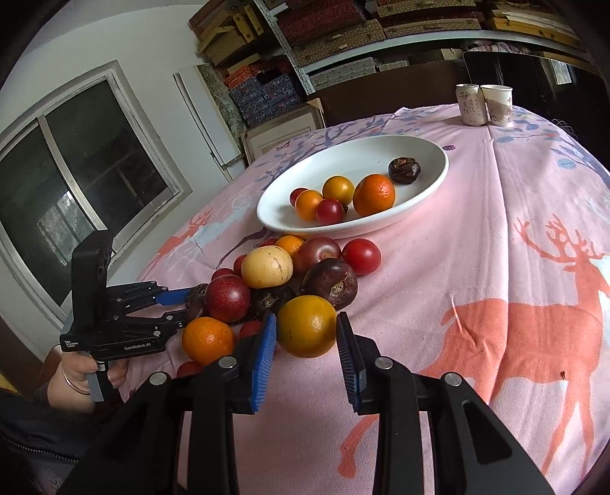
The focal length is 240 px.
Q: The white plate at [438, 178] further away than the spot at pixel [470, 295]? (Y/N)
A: Y
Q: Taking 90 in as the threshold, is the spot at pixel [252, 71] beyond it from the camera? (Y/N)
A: N
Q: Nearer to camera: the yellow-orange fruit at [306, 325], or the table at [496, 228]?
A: The yellow-orange fruit
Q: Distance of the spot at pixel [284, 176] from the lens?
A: About 14.4 in
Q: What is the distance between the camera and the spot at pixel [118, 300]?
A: About 8.0 in
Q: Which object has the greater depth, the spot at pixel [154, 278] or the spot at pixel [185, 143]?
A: The spot at pixel [185, 143]
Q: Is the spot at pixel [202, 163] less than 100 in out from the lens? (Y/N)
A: Y
